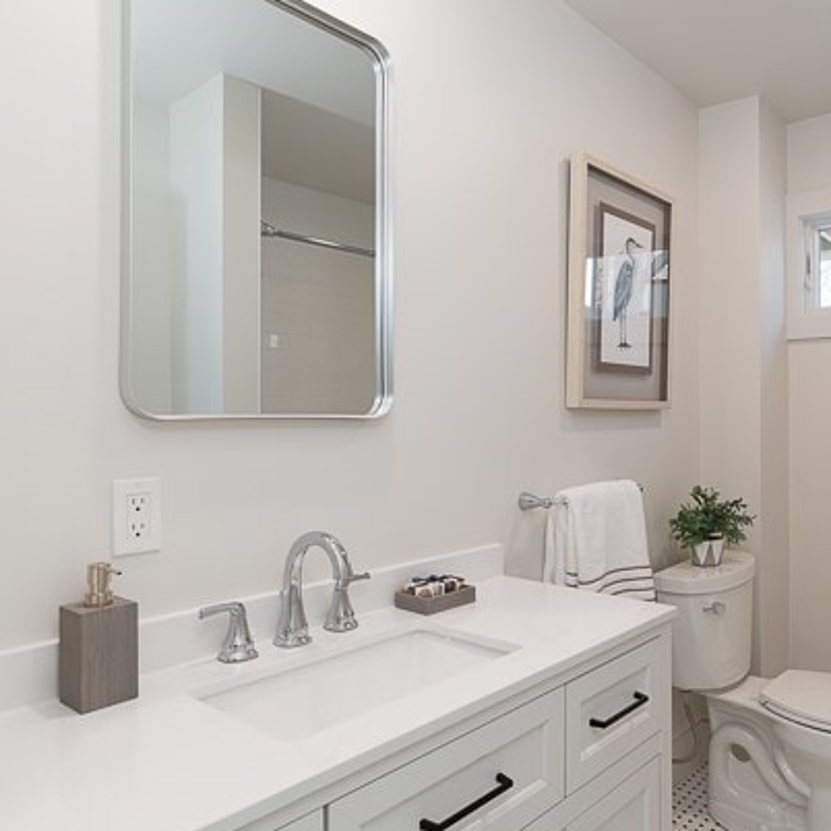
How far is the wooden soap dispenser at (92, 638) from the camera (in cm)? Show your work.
Edge pixels: (98, 563), (97, 711)
True span ≈ 20.1 cm
Span in pixels = √((98 − 97)² + (711 − 563)²) = 148 px
Focal length ≈ 750 px
Distance from the camera = focal length × true span ÷ span in pixels = 750 × 20.1 ÷ 148 = 101.9 cm
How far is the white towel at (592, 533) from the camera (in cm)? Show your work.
Edge pixels: (612, 481), (612, 595)
True span ≈ 30.0 cm
Span in pixels = 595 − 481 = 114 px
Distance from the camera = focal length × true span ÷ span in pixels = 750 × 30.0 ÷ 114 = 197.4 cm
